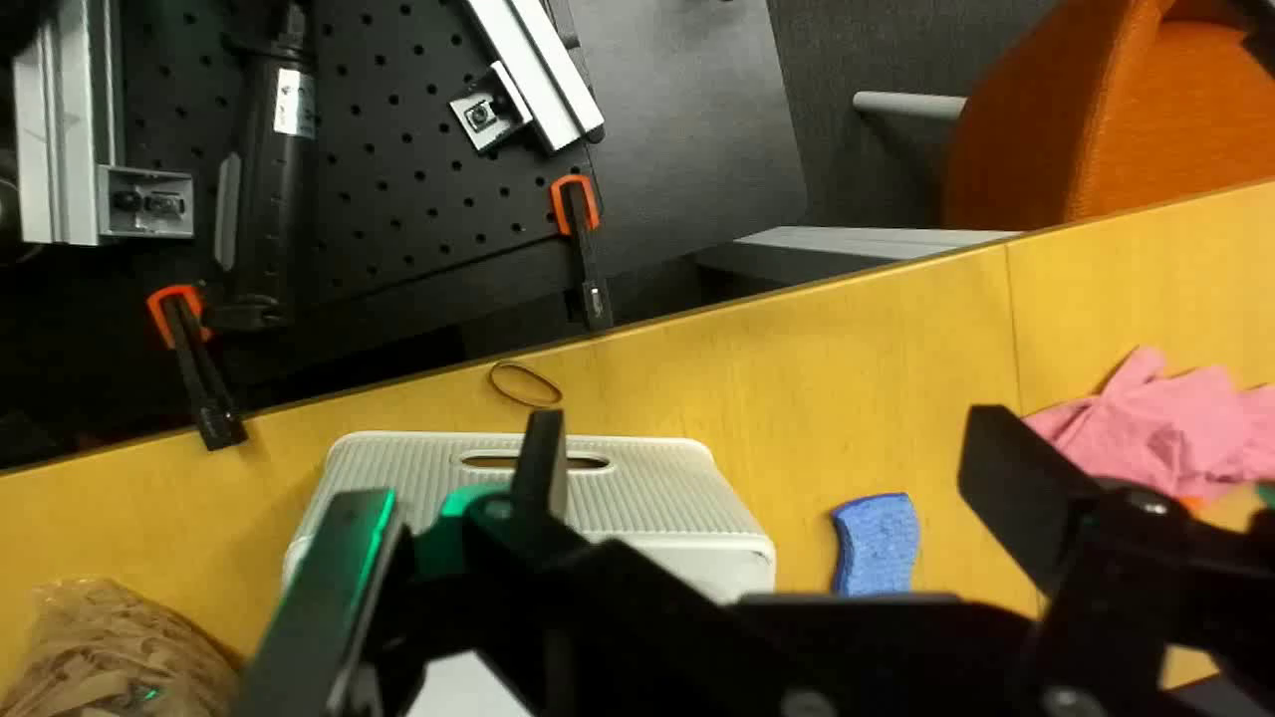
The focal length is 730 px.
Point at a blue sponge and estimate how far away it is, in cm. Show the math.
Position in the image: (877, 542)
Edges: (839, 545), (919, 544)
Size in the image = √((919 − 839)² + (545 − 544)²) = 80 px
Real size ≈ 7.0 cm
Depth = focal length × real size ÷ size in the image = 730 × 7.0 ÷ 80 = 63.9 cm
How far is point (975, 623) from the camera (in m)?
0.098
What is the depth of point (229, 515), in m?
0.512
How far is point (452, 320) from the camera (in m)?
0.522
